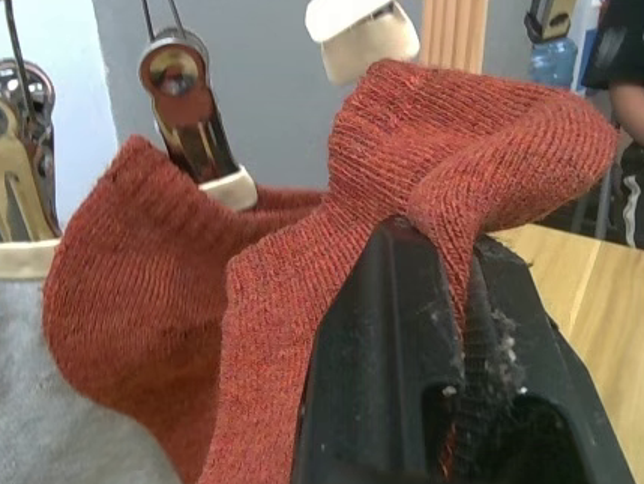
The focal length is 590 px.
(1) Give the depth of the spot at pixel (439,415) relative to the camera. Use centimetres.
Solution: The distance from the camera to the spot at pixel (439,415) is 6.2 cm.
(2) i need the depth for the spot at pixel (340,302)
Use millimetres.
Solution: Measured from the camera, the spot at pixel (340,302) is 74 mm away.
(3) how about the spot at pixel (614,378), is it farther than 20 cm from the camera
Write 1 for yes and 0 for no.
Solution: 1
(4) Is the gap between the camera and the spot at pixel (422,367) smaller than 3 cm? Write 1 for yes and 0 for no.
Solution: 0
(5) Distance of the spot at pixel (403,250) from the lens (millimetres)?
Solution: The depth of the spot at pixel (403,250) is 77 mm.
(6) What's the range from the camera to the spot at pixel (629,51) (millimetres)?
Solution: The spot at pixel (629,51) lies at roughly 932 mm from the camera.
